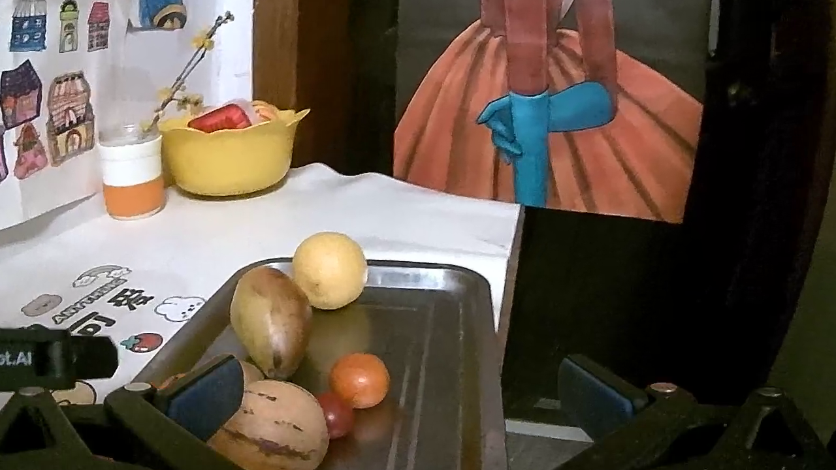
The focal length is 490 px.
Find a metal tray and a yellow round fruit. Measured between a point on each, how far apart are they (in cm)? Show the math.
Metal tray: pixel (436, 431), depth ≈ 23.7 cm
Yellow round fruit: pixel (328, 260), depth ≈ 33.5 cm
Offset in the image plane ≈ 10.8 cm
Depth offset = 33.5 - 23.7 = 9.8 cm
Straight-line distance = sqrt(offset in the image plane^2 + depth offset^2) = sqrt(10.8^2 + 9.8^2) = 14.6 cm
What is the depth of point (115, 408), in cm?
7.4
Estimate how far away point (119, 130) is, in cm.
51.8
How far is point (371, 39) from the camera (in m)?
0.876
